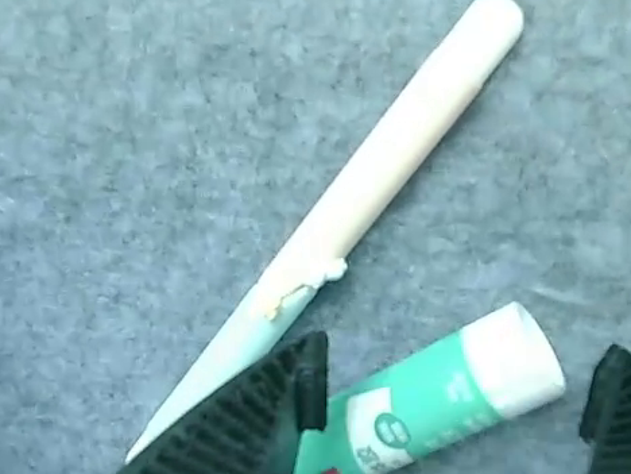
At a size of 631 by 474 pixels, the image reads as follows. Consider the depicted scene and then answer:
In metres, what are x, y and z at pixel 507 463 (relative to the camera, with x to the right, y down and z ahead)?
(0.042, 0.049, 0.130)

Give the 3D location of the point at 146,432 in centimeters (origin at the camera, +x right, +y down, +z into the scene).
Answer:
(-4.3, 5.0, 16.2)

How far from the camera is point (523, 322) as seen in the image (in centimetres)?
11.4

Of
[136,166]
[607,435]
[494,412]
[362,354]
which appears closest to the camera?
[607,435]

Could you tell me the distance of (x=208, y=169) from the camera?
153mm

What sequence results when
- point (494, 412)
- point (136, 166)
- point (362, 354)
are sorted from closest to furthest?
point (494, 412)
point (362, 354)
point (136, 166)

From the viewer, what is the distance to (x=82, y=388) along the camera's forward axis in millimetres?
176

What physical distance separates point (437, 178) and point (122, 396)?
0.104m

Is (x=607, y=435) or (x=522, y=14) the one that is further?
(x=522, y=14)

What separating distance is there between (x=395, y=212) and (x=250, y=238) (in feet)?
0.124

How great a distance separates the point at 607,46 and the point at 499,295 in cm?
5.4

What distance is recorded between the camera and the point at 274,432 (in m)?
0.097

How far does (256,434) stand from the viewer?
0.317 feet

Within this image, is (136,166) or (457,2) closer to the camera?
(457,2)

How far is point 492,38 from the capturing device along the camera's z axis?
117mm

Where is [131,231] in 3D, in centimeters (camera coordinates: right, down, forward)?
(-4.8, -0.1, 16.4)

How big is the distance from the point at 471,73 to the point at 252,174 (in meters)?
0.057

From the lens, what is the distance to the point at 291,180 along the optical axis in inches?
5.68

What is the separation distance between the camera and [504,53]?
0.120 meters

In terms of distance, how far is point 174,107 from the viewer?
15.5 cm

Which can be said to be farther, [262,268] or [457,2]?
[262,268]

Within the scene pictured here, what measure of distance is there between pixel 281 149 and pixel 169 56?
38 mm

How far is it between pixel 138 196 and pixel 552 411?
113mm
